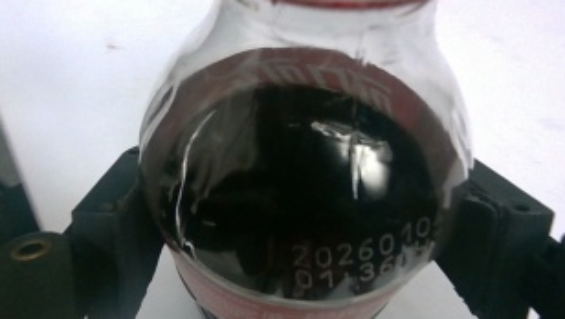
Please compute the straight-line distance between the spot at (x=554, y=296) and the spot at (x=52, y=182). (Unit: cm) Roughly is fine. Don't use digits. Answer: Twenty-three centimetres.
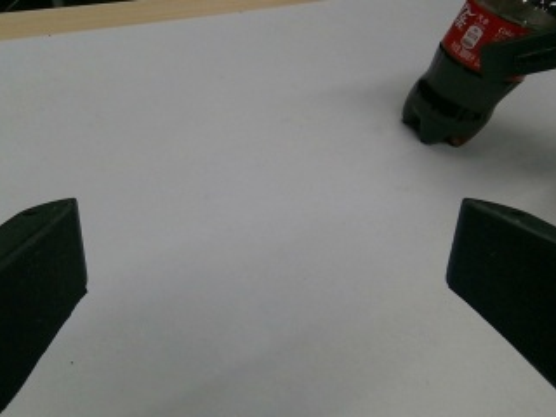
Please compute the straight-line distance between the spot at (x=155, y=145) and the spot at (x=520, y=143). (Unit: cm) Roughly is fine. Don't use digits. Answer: Thirty-one centimetres.
